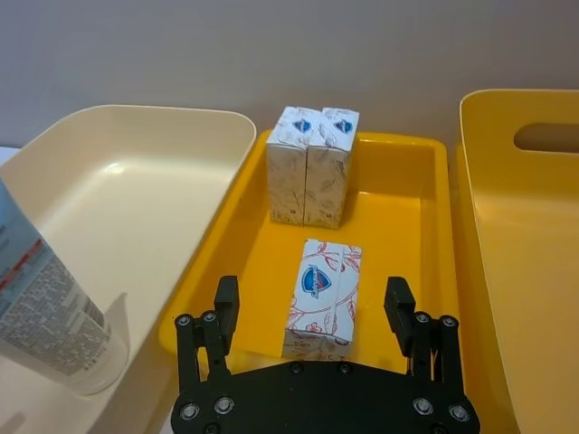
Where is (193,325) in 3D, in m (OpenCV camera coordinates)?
(-0.040, 0.044, 0.143)

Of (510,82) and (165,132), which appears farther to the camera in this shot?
(165,132)

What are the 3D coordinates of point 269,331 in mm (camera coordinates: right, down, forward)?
(-18, 94, 293)

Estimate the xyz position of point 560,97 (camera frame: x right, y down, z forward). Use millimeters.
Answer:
(222, -99, 290)

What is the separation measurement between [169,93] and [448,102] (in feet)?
0.954

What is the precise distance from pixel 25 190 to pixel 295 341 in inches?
14.09

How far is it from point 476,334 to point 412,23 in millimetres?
242

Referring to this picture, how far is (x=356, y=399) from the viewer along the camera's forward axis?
0.112 m

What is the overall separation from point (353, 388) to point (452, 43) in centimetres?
28.8

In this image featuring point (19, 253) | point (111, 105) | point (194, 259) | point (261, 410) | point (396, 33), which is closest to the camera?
point (261, 410)

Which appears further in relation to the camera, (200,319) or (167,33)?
(167,33)

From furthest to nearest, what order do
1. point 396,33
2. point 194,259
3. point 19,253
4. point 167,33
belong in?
1. point 167,33
2. point 396,33
3. point 194,259
4. point 19,253

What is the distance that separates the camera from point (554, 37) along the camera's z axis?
0.270m

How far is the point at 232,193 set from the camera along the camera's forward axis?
0.304m

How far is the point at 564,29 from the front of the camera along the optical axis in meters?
0.265

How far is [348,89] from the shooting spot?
1.117 ft

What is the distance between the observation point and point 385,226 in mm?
357

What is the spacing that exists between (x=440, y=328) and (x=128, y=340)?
25.6 cm

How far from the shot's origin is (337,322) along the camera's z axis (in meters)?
0.182

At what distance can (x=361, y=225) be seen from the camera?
359 millimetres

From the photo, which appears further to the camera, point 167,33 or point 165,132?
point 165,132

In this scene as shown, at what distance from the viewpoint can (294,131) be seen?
0.995 ft

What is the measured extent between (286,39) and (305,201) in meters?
0.148
